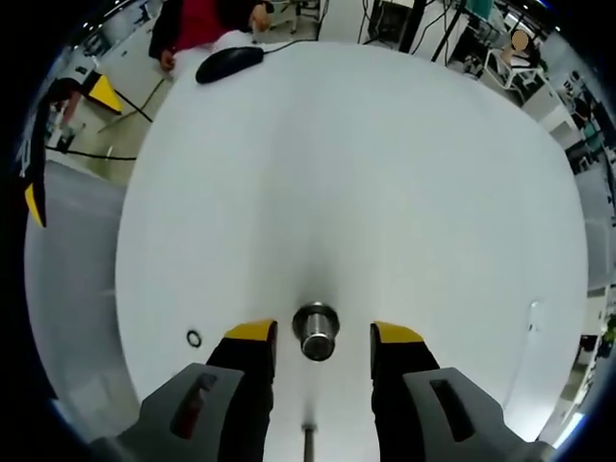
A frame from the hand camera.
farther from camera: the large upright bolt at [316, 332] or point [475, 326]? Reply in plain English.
Probably point [475, 326].
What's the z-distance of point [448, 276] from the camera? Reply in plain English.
6.4 in.
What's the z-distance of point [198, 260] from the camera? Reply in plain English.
The camera is 6.6 in from point [198, 260].
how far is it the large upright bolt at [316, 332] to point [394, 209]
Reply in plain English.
They're about 5.1 in apart.
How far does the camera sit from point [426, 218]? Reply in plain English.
The depth is 6.9 in.
